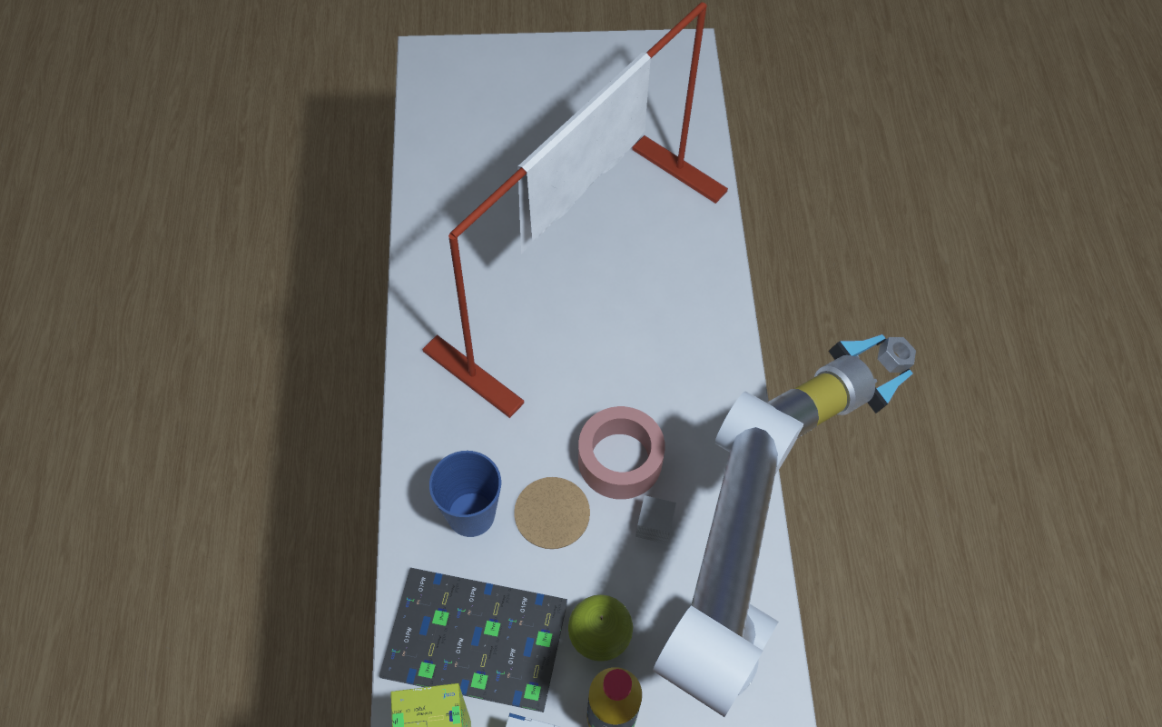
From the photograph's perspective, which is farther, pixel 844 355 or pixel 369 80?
pixel 369 80

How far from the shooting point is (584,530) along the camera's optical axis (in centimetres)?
143.3

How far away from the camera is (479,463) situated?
1.389 m

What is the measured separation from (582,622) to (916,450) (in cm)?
145.0

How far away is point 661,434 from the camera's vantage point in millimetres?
1451

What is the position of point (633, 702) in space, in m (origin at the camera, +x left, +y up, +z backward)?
(-0.056, -0.363, -1.208)

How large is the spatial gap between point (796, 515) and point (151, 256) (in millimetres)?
1669

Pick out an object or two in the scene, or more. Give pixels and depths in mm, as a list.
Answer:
- nut (892, 359): 1359 mm
- bottle (614, 699): 1184 mm

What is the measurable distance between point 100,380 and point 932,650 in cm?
193.8

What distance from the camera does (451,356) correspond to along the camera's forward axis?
154.4 centimetres

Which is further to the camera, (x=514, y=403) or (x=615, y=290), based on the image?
(x=615, y=290)

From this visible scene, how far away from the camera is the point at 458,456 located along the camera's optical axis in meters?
1.380

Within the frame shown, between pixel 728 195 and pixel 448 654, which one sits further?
pixel 728 195

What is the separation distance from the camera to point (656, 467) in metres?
1.428

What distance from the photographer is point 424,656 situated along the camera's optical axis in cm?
134.6

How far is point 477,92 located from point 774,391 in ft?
3.733

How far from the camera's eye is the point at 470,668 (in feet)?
4.396

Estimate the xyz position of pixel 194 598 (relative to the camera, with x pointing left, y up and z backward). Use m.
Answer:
(0.808, -0.491, -2.352)
